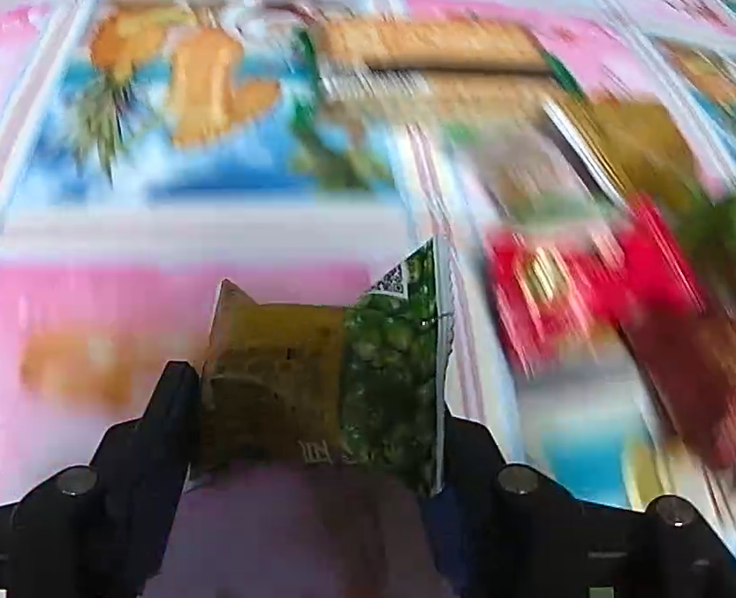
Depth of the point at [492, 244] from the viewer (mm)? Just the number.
145
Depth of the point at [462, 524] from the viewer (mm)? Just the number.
76
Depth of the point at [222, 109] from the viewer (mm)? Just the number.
176
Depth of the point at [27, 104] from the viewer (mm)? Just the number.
166
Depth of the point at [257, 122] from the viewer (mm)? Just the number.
175
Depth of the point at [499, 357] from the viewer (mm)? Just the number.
145
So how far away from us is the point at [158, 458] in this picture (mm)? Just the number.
83
